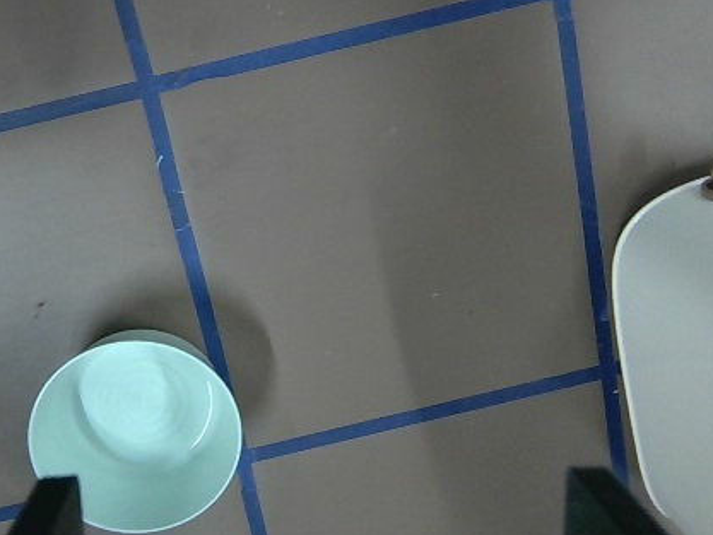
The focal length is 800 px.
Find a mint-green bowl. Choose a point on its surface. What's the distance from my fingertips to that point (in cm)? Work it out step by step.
Where the fingertips would meet: at (318, 489), depth ≈ 16.0 cm
Mint-green bowl: at (137, 417), depth ≈ 48.6 cm
Forward = object depth - fingertip depth = 48.6 - 16.0 = 32.6 cm
Right of the fingertips ≈ -8.7 cm
Down from the fingertips ≈ 7.3 cm
Distance = √(forward² + right² + down²) = √(32.6² + (-8.7)² + 7.3²) = 34.5 cm
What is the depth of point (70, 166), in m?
0.450
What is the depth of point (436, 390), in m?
0.495
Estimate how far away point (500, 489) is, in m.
0.514
